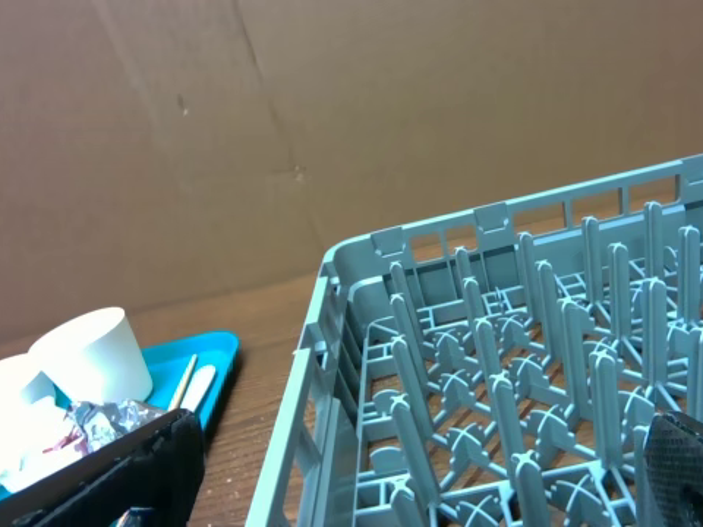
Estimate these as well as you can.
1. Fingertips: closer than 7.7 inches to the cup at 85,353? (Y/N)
N
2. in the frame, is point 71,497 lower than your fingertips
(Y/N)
Y
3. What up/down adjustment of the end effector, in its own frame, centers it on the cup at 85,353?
down: 6.2 inches
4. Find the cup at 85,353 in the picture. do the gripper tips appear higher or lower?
lower
